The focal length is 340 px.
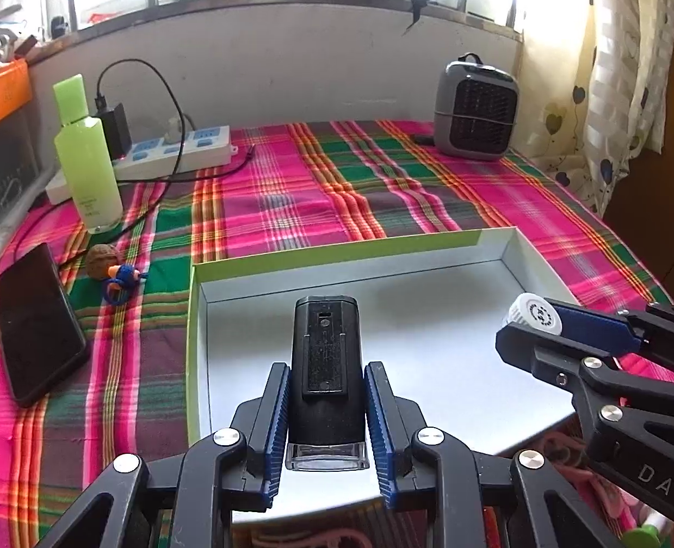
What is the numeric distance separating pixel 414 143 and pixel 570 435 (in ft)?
1.326

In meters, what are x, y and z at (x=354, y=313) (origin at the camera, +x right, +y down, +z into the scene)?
(0.007, 0.015, 0.127)

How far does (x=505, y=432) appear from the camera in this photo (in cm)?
15.7

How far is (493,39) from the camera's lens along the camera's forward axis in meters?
0.512

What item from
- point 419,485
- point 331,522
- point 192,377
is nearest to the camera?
point 419,485

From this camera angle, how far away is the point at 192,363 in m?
0.149

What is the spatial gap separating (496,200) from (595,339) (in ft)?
0.841

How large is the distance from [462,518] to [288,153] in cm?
40.0

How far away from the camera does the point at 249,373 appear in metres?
0.177

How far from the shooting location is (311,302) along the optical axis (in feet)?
0.423

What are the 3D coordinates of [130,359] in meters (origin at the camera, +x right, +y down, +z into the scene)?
(-0.130, 0.053, 0.177)

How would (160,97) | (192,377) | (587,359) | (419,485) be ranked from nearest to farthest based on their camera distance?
(419,485)
(587,359)
(192,377)
(160,97)

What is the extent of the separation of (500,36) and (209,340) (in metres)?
0.754

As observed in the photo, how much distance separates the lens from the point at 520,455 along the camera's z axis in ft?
0.214

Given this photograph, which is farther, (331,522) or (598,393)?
(331,522)

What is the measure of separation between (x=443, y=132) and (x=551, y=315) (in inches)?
13.19

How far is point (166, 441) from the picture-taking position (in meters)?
0.143

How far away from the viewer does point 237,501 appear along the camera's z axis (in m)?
0.062

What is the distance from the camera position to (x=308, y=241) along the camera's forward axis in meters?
0.262

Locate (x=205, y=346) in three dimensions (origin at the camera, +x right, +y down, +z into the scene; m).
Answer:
(-0.077, 0.042, 0.183)

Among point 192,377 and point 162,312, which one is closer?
point 192,377

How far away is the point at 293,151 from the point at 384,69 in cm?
28.4

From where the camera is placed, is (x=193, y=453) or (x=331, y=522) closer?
(x=193, y=453)
